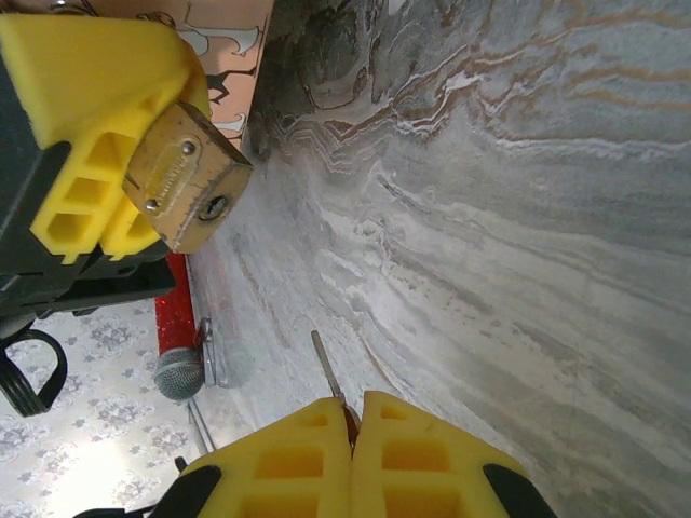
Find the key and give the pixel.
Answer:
(326, 372)

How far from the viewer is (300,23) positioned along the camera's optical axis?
0.170m

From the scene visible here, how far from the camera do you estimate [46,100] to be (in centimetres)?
9.1

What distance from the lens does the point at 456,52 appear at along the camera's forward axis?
0.095 m

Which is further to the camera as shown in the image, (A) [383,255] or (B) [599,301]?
(A) [383,255]

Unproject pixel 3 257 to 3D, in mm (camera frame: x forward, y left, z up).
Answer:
(101, 83, 1)

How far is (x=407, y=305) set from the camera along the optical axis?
11.9 cm

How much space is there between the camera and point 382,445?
0.070 meters

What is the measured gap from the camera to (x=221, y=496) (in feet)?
0.186

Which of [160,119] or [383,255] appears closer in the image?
[160,119]

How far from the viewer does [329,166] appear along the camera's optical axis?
6.14 inches

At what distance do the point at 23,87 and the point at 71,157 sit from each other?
1.6 cm

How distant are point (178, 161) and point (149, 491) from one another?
2.252 feet

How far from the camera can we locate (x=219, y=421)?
0.411 m

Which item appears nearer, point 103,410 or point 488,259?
point 488,259

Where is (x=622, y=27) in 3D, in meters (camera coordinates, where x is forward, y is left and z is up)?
(0.064, -0.042, 0.036)

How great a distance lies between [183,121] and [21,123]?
1.32 inches

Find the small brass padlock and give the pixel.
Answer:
[186, 178]

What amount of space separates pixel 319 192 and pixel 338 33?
0.056 meters
